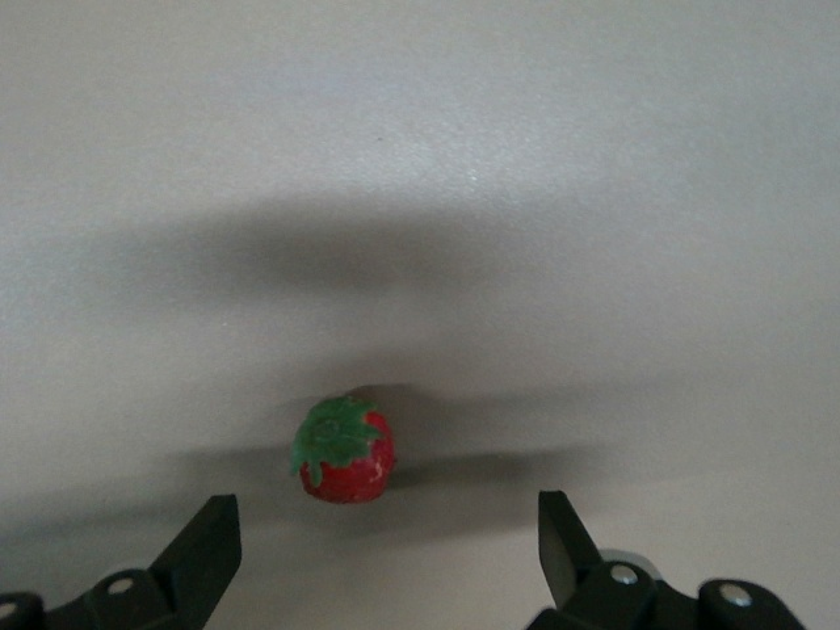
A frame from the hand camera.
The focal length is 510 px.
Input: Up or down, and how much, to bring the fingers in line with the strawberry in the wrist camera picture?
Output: Up: 22 millimetres
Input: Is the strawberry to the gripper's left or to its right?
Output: Left
